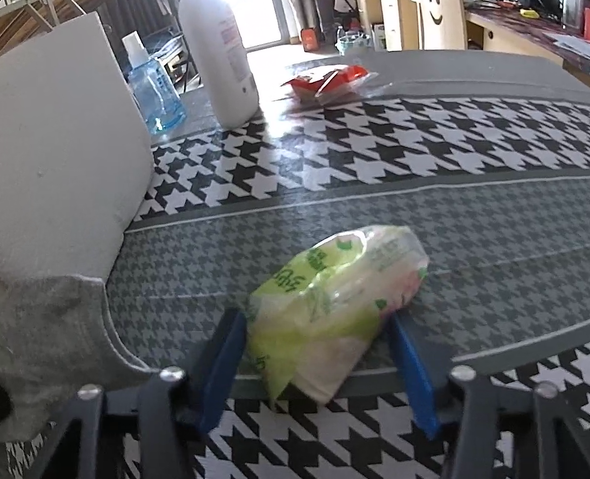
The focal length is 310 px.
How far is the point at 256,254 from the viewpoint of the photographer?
0.167m

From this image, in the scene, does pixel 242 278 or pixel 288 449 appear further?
pixel 242 278

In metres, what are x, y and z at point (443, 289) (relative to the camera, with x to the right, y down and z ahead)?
(0.068, 0.023, 0.127)

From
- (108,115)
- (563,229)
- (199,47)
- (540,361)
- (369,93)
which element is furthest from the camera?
(369,93)

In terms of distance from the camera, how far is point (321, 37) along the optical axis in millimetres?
2713

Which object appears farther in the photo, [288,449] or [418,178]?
[418,178]

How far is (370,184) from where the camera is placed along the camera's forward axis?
181 mm

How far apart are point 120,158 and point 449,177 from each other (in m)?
0.232

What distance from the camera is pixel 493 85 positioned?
0.801ft

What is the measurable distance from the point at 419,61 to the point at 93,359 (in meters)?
0.419

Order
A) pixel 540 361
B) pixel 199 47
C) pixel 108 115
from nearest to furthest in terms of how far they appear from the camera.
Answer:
pixel 540 361 < pixel 108 115 < pixel 199 47

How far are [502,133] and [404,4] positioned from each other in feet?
5.091

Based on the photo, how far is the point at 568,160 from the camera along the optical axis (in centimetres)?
15.7

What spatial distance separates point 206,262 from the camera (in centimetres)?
17.1

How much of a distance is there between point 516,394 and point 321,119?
24.2 centimetres

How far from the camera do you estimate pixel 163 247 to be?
0.619 feet

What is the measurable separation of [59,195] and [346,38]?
2493mm

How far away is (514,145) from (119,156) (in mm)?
299

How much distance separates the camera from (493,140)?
185 mm

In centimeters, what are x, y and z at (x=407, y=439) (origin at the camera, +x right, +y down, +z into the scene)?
(4.1, 7.6, 9.1)

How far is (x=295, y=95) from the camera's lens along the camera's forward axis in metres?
0.293

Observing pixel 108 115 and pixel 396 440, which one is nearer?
pixel 396 440

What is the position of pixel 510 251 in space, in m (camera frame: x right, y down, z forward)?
(0.111, 0.006, 0.128)
